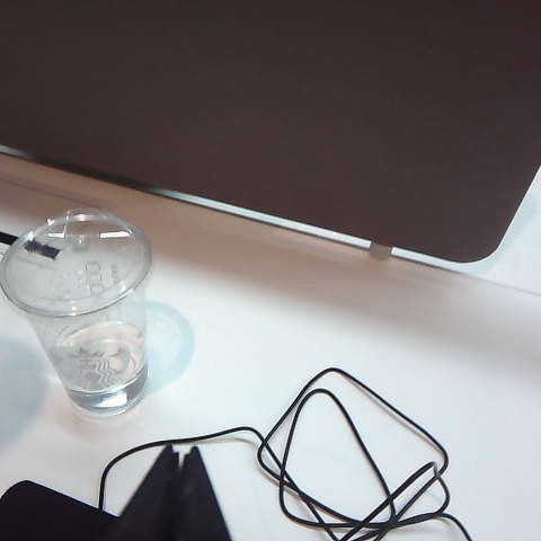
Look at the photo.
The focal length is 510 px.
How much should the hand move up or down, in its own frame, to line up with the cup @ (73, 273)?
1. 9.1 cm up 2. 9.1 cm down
2
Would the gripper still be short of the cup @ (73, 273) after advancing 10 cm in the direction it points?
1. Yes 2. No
1
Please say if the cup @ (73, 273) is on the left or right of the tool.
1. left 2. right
1
